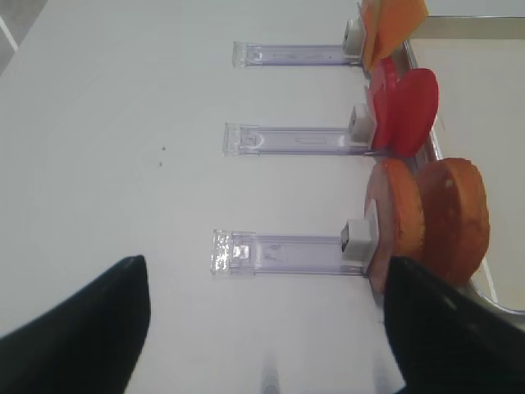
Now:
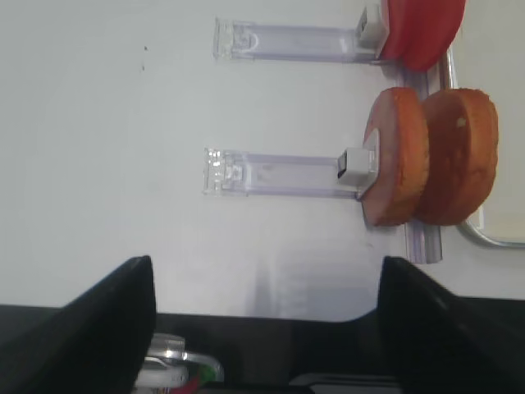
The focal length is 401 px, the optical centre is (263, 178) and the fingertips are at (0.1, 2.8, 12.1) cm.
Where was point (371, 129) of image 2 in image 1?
[368, 202]
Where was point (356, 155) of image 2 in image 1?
[357, 225]
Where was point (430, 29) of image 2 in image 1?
[411, 117]
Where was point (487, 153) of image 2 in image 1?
[477, 207]
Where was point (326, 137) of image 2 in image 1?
[328, 218]
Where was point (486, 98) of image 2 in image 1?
[469, 162]
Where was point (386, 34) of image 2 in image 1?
[375, 126]
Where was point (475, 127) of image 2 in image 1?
[462, 185]
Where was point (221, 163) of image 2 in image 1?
[229, 243]
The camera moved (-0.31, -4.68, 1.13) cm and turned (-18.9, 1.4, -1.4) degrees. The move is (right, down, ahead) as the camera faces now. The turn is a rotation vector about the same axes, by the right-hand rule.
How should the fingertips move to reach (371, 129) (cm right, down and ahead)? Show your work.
In image 1: (368, 202)
Lens distortion: small
With the camera's turn undone = (368, 202) rotated by (18.9, -1.4, 1.4) degrees = (362, 70)
Disparity in y = 70 − 129 = -59 px
Pixels from centre = 70 − 178 = -108 px
Depth = (focal length × move down − pixels from centre × move ahead) ÷ disparity = (401 × (-4.68) − (-108) × 1.13) ÷ (-59) = (-1876.68 − (-122.04)) ÷ (-59) = -1754.64 ÷ (-59) = 29.7 cm
Right of the camera = (x − centre x) × depth ÷ focal length = (371 − 263) × 29.7 ÷ 401 = 8.0 cm
Down from the camera = (y − centre y) × depth ÷ focal length = (129 − 178) × 29.7 ÷ 401 = -3.6 cm
Offset = (right, down, depth) − fingertips = (8.0, -3.6, 29.7) − (0.1, 2.8, 12.1) = (7.9, -6.4, 17.6) cm
Between the fingers? no
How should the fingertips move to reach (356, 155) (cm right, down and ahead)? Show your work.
In image 1: (357, 225)
Lens distortion: small
With the camera's turn undone = (357, 225) rotated by (18.9, -1.4, 1.4) degrees = (348, 94)
Disparity in y = 94 − 155 = -61 px
Pixels from centre = 94 − 178 = -84 px
Depth = (focal length × move down − pixels from centre × move ahead) ÷ disparity = (401 × (-4.68) − (-84) × 1.13) ÷ (-61) = (-1876.68 − (-94.92)) ÷ (-61) = -1781.76 ÷ (-61) = 29.2 cm
Right of the camera = (x − centre x) × depth ÷ focal length = (356 − 263) × 29.2 ÷ 401 = 6.8 cm
Down from the camera = (y − centre y) × depth ÷ focal length = (155 − 178) × 29.2 ÷ 401 = -1.7 cm
Offset = (right, down, depth) − fingertips = (6.8, -1.7, 29.2) − (0.1, 2.8, 12.1) = (6.7, -4.5, 17.1) cm
Between the fingers? no
